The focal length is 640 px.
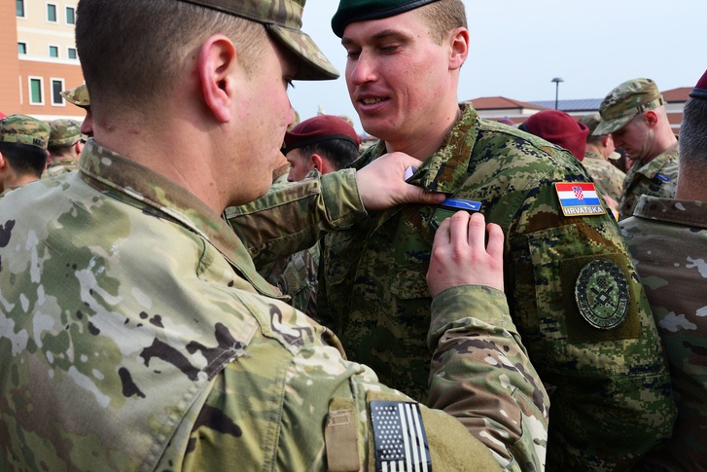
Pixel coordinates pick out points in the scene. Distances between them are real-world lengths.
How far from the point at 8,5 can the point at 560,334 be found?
39775 millimetres

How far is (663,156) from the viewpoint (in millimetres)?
6819

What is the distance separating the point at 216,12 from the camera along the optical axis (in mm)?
1449

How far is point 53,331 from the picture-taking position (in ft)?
4.02

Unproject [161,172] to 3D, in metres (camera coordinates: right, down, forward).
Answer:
(-0.44, -0.15, 1.46)

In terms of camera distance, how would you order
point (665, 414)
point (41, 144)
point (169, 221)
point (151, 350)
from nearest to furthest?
1. point (151, 350)
2. point (169, 221)
3. point (665, 414)
4. point (41, 144)

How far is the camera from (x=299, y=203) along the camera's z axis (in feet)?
8.71

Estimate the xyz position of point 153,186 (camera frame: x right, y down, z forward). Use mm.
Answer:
(-449, -111, 1419)

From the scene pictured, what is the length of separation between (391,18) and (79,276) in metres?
1.68

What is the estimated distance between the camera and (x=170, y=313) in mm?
1212

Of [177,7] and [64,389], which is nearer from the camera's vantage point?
[64,389]

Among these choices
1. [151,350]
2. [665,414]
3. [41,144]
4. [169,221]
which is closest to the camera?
[151,350]

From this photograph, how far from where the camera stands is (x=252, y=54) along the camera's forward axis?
59.7 inches

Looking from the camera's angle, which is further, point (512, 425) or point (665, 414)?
point (665, 414)

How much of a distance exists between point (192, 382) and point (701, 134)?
1.96 meters

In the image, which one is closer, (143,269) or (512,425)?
(143,269)

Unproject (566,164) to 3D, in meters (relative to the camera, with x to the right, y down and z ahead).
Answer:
(0.78, -0.26, 2.45)

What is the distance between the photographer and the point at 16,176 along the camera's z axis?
586cm

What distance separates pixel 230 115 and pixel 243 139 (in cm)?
7

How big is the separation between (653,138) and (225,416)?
7.21 metres

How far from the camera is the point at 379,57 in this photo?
255 centimetres

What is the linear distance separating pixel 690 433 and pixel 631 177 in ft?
17.9

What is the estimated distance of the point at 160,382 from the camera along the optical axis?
115 centimetres
